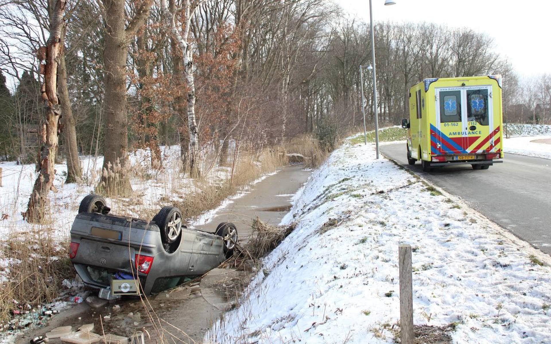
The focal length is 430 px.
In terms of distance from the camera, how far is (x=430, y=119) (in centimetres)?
1292

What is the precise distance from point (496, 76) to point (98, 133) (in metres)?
11.2

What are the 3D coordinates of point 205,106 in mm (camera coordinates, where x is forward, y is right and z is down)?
(18484, -2988, -2798)

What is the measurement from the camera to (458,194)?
966 centimetres

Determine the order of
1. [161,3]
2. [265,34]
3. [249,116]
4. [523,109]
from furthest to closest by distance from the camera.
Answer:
[523,109] > [265,34] > [249,116] > [161,3]

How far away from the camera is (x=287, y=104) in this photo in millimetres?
32438

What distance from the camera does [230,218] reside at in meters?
12.6

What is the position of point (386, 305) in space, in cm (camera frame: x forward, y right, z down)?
(414, 106, 128)

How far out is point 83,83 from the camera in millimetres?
23219

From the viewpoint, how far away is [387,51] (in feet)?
200

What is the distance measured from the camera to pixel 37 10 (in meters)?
18.0

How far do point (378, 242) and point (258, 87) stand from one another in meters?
20.5

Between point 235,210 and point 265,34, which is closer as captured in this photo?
point 235,210

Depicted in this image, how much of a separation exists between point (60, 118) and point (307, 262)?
6.33m

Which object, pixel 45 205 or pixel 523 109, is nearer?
pixel 45 205

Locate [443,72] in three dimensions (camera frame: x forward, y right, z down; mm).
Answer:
(62594, 24374, -14421)

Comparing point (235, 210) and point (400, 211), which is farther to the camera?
point (235, 210)

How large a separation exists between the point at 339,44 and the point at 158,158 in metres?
44.9

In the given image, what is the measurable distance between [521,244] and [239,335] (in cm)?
390

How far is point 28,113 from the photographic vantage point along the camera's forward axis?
16.1 m

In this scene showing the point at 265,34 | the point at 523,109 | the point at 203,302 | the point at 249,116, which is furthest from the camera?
the point at 523,109

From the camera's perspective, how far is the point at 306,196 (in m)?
14.9

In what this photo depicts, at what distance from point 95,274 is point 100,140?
1902cm
